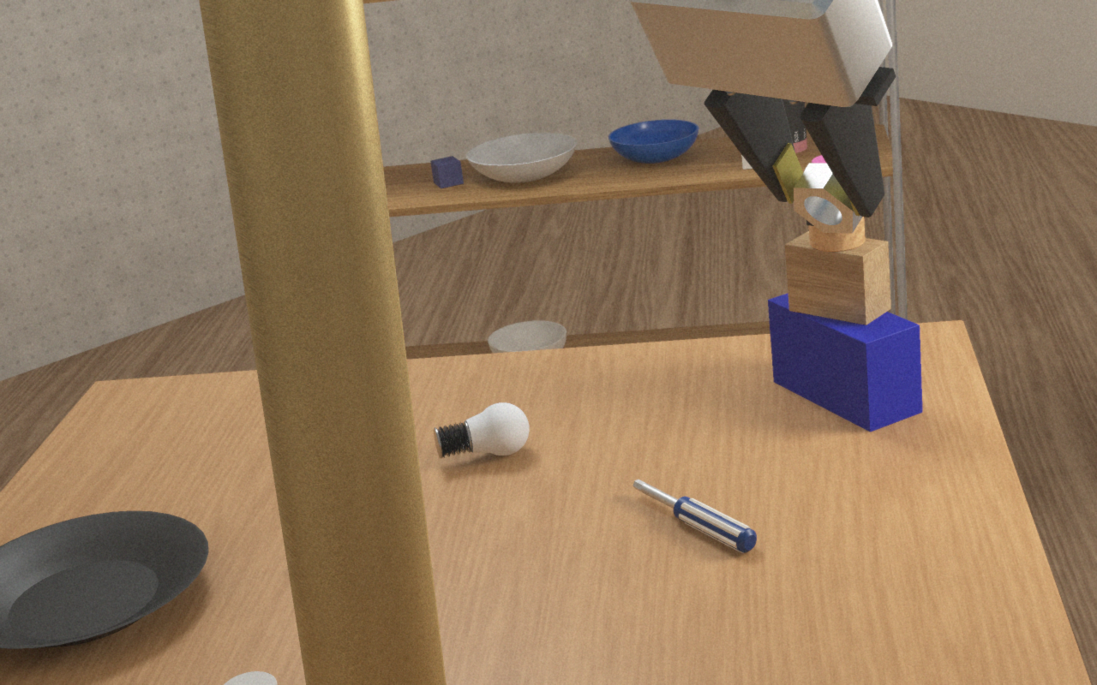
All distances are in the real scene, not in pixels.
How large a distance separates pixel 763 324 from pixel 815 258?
1.31 m

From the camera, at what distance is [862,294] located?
123.8 cm

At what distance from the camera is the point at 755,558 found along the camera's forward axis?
3.583ft

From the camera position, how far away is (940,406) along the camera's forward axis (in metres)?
1.27

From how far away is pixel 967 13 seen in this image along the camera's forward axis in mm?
4581

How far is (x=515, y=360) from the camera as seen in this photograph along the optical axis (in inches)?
57.36

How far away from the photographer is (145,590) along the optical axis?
3.751ft

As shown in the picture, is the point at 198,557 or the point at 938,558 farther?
the point at 198,557

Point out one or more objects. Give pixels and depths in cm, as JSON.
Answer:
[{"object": "block", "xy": [839, 281], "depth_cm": 124.8}, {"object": "bulb", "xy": [485, 432], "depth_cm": 126.1}]

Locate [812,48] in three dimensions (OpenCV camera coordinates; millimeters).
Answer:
(111, -123, 681)

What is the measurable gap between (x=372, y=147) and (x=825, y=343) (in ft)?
2.53

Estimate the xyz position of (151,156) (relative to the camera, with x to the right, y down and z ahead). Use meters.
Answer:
(-0.904, -0.424, 3.698)

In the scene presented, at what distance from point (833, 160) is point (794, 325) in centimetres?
56.1

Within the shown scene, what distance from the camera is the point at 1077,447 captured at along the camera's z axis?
272.1 cm

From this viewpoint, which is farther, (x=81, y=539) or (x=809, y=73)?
(x=81, y=539)

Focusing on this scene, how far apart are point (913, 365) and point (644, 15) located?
59.1 cm

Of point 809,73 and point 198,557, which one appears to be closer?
point 809,73

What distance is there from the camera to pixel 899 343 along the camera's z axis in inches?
48.48
